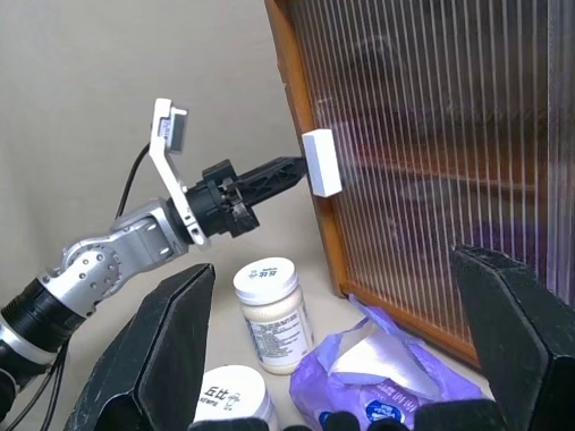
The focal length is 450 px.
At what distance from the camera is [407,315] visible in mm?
410

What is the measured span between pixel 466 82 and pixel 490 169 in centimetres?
5.8

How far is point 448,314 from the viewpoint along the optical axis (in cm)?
36.6

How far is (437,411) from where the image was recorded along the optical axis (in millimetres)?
61

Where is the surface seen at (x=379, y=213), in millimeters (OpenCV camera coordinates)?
(82, -1, 395)

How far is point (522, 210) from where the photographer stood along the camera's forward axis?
28.1 centimetres

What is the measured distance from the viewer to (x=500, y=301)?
0.081 meters

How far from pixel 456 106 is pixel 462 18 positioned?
0.053 metres

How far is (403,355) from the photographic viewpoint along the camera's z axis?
30.3cm

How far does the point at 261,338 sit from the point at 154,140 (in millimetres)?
191

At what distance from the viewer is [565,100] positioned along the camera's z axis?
24.2 cm

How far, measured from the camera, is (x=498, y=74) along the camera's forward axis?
26.5cm

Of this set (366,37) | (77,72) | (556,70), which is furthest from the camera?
(77,72)

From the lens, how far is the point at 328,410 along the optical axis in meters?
0.292

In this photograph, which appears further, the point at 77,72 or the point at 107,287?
the point at 77,72

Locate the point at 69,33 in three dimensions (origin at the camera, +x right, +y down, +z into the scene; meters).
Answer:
(-0.394, -0.330, 0.794)

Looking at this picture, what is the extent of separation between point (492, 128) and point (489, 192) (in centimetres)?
4.3

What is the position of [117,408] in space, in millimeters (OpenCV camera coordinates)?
(-25, 29, 63)

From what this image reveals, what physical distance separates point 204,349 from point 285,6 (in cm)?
37.0

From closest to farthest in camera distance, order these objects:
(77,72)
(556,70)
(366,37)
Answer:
1. (556,70)
2. (366,37)
3. (77,72)

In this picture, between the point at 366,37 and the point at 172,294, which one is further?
the point at 366,37

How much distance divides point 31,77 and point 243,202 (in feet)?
2.013
